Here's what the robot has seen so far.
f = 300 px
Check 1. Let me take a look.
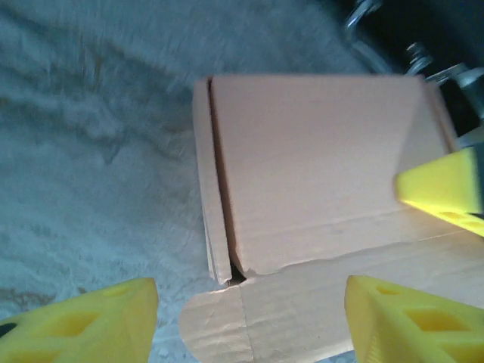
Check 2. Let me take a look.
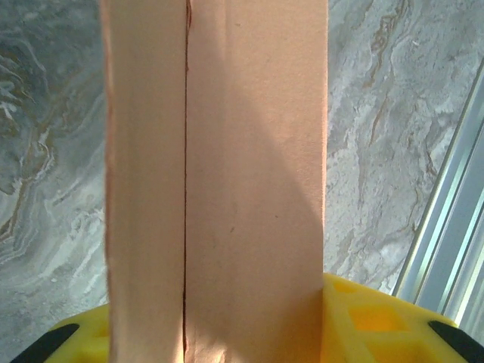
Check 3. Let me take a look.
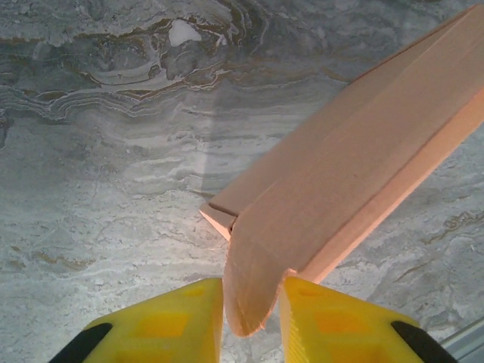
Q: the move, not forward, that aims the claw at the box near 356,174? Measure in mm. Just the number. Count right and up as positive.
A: 41, 25
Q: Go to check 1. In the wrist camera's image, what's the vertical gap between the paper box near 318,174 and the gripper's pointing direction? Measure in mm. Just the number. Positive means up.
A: 8
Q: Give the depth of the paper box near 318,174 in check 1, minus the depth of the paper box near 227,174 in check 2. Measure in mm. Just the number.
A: 86
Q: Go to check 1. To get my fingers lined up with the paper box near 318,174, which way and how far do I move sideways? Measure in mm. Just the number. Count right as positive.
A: 36
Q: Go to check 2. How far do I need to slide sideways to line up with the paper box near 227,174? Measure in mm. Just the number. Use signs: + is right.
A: -6
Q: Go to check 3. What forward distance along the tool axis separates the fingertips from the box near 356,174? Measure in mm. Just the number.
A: 36
